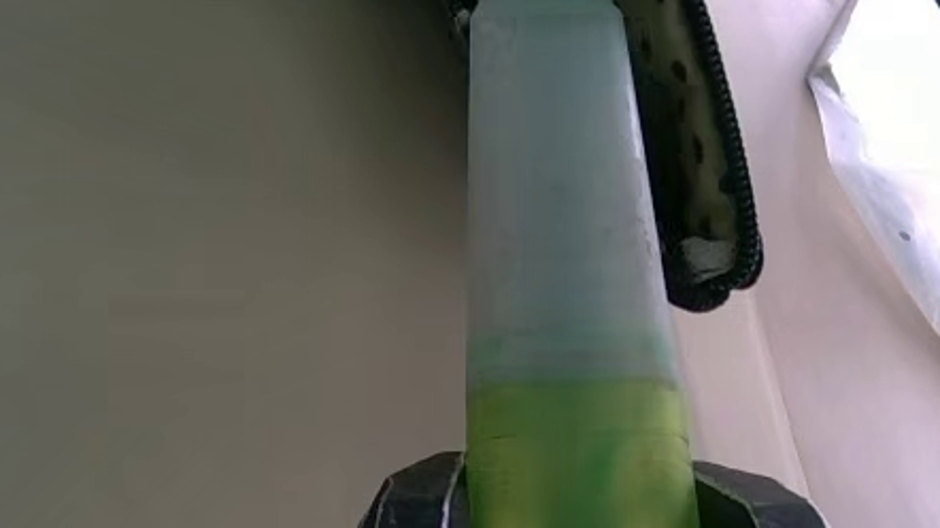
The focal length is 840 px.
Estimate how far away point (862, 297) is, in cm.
37.8
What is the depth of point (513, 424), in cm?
9.2
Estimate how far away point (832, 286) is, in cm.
35.7
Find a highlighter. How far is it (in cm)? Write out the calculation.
Position in the image: (571, 326)
Opposite edges: (467, 353), (675, 347)
Size in the image = √((675 − 467)² + (353 − 347)²) = 208 px
Actual size ≈ 2.4 cm
Distance = focal length × actual size / size in the image = 840 × 2.4 / 208 = 9.7 cm
